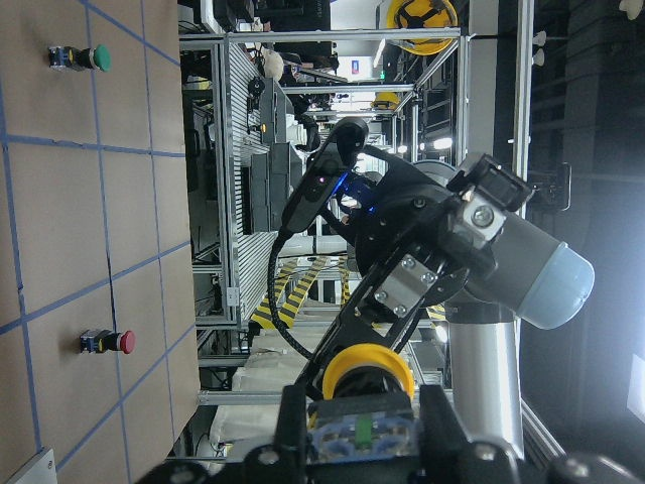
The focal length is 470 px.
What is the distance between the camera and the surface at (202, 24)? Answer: 182.9 centimetres
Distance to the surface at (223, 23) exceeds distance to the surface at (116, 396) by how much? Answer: 105.5 centimetres
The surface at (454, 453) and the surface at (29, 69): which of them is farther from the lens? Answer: the surface at (29, 69)
